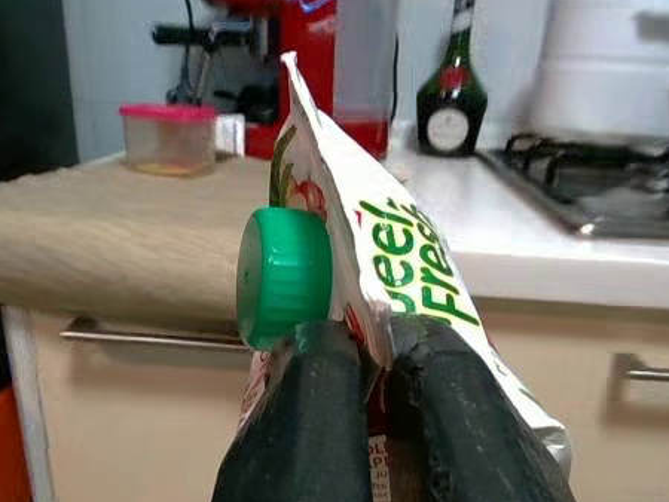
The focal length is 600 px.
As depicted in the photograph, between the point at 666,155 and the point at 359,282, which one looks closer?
the point at 359,282

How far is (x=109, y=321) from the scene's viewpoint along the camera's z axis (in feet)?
1.562

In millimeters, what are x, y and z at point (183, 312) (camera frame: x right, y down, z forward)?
(-116, 48, 459)

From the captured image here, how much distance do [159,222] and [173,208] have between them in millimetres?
44

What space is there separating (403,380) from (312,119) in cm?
6.8

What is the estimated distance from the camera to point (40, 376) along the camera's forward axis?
1.669 ft

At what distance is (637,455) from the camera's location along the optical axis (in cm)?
50.2

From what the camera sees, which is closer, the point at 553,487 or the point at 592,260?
the point at 553,487

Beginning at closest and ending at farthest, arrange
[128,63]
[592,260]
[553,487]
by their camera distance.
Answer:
[553,487]
[592,260]
[128,63]

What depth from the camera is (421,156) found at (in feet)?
2.899

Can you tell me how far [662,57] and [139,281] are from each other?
2.086 feet

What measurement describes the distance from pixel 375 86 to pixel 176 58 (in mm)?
372

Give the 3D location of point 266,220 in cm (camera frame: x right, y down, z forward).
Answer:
(-1.4, -0.6, 12.4)

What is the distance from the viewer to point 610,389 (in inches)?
19.03

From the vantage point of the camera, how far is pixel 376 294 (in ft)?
0.316

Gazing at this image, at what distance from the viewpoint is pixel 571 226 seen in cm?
50.1

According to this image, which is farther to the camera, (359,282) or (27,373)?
(27,373)

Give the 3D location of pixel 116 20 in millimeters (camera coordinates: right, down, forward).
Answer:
(-346, -366, 959)

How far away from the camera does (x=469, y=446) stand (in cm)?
6.3

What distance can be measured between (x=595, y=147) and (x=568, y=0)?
18.1 cm

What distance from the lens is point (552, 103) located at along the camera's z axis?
0.780 meters

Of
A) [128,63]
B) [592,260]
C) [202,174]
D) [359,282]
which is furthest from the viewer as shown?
[128,63]
